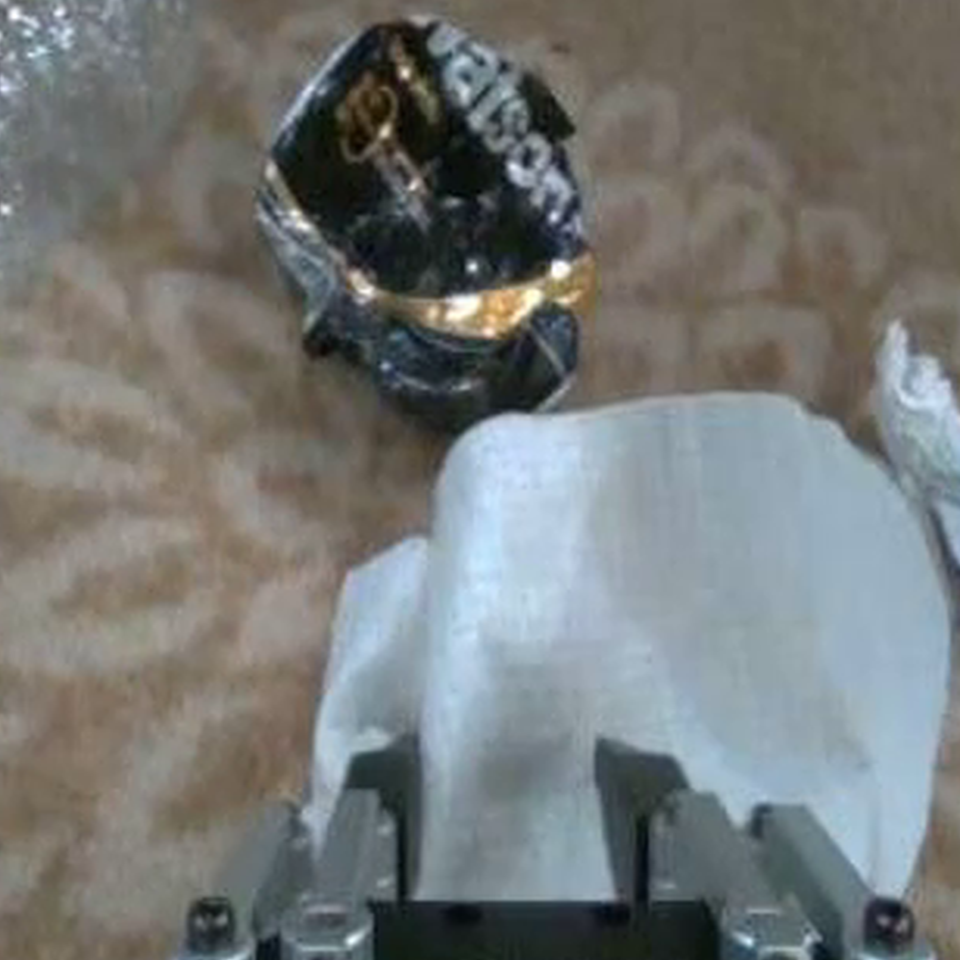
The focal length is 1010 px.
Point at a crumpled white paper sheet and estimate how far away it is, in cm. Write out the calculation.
Position in the image: (687, 596)
Edge pixels: (331, 646), (952, 646)
Apparent span = 952 - 331 = 621 px
Real span: about 13.5 cm
Depth = focal length * real span / apparent span = 1010 * 13.5 / 621 = 22.0 cm
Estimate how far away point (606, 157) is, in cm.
37.3
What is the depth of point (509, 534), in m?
0.21
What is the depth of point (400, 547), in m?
0.23
